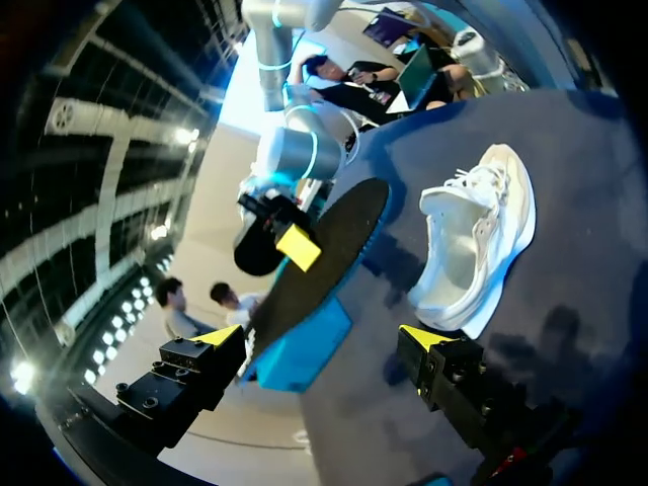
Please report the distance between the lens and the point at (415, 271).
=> Around 0.380 metres.
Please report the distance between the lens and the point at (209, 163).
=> Around 2.019 metres.
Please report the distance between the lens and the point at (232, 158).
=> Around 2.055 metres.
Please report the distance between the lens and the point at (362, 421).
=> Around 0.314 metres.
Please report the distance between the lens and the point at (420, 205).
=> Around 0.214 metres.
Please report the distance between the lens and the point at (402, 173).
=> Around 0.534 metres.
